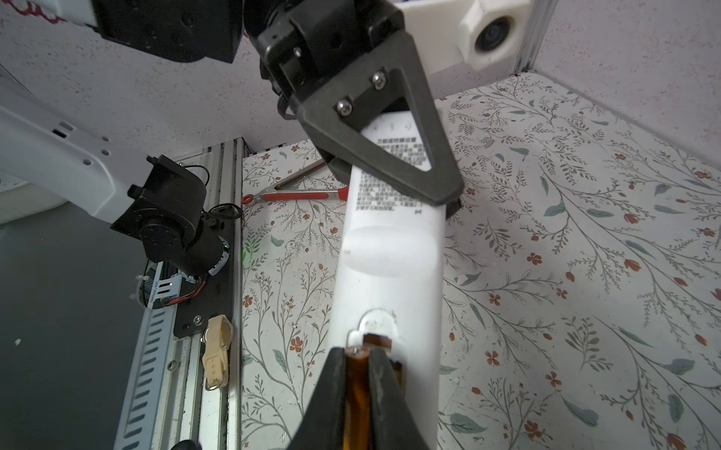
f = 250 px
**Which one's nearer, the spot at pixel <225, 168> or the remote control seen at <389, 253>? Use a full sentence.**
Weighing the spot at pixel <225, 168> against the remote control seen at <389, 253> for camera distance, the nearer is the remote control seen at <389, 253>.

